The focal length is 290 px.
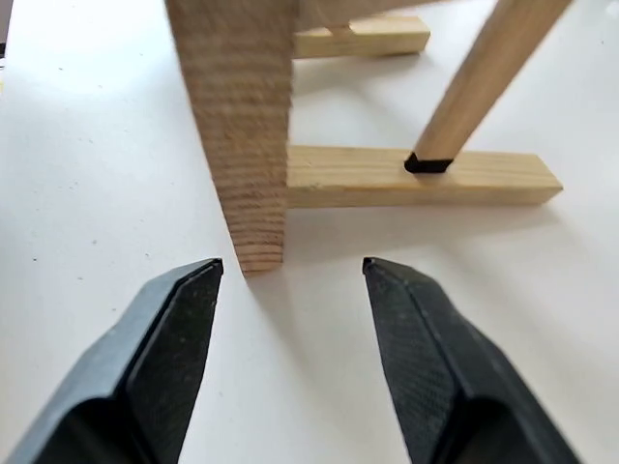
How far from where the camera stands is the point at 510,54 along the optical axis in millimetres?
123

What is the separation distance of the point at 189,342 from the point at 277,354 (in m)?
0.07

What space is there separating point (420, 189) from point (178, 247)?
144mm

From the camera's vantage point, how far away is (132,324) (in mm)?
61

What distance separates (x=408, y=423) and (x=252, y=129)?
85mm

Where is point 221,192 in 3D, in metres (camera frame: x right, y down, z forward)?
(-0.029, -0.019, 0.102)

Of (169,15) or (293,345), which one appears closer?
(169,15)

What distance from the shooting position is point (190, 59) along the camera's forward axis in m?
0.07

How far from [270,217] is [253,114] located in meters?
0.05

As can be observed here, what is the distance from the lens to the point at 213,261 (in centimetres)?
9.4

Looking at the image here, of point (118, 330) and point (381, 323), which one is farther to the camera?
point (381, 323)

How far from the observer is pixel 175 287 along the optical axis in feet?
0.24

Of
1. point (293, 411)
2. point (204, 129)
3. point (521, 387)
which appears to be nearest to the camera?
point (521, 387)

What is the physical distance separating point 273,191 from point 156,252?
0.274 feet

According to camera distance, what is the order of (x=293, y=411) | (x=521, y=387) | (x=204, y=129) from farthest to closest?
(x=293, y=411)
(x=204, y=129)
(x=521, y=387)

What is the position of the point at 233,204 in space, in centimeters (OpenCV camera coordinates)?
(-2.6, -1.6, 10.9)

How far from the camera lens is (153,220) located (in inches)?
6.39

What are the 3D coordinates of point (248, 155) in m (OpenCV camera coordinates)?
(-0.017, -0.029, 0.091)

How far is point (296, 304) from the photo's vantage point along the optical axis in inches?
5.84

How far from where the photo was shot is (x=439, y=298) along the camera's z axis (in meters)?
0.07

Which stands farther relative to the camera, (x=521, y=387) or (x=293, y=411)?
(x=293, y=411)

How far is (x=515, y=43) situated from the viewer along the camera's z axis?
0.392 ft

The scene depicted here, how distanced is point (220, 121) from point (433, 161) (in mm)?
139
